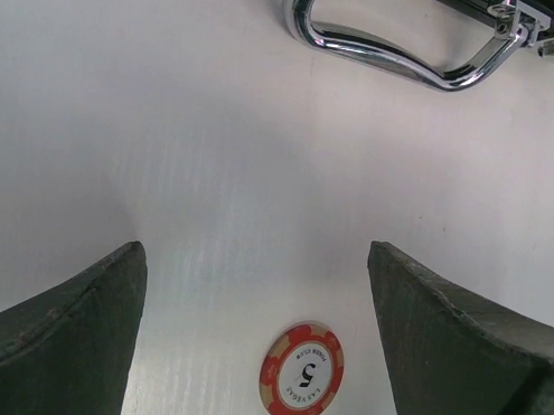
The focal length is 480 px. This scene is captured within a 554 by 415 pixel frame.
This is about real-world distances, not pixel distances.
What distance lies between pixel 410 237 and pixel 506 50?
0.300 feet

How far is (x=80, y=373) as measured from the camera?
3.76 inches

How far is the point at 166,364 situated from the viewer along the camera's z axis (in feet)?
0.532

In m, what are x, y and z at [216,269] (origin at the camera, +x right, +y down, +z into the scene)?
(-0.021, 0.022, 0.169)

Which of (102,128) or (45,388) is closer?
(45,388)

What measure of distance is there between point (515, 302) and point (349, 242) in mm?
135

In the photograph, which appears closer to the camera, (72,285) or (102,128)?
(72,285)

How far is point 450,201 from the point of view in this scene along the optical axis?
238 millimetres

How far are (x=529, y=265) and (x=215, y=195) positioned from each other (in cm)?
20.9

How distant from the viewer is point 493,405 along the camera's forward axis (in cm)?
7.3

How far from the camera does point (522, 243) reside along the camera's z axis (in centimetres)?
27.7

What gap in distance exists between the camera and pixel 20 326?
8.3 cm

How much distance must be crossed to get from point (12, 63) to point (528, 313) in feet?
0.953

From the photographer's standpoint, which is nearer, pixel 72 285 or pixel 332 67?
pixel 72 285

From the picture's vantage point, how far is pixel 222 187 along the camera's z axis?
6.59 inches

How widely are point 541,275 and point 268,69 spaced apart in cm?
21.9

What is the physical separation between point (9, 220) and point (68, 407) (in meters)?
0.064

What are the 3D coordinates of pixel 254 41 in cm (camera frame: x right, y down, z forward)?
(-0.8, -5.9, 16.9)

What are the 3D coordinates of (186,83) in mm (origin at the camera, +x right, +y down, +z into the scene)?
(-30, -41, 156)

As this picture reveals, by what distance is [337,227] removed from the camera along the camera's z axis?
0.653 feet

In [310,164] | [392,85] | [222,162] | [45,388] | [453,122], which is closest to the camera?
[45,388]

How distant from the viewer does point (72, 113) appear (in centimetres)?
13.8

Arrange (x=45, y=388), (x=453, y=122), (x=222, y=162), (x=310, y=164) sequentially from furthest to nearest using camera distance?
(x=453, y=122), (x=310, y=164), (x=222, y=162), (x=45, y=388)
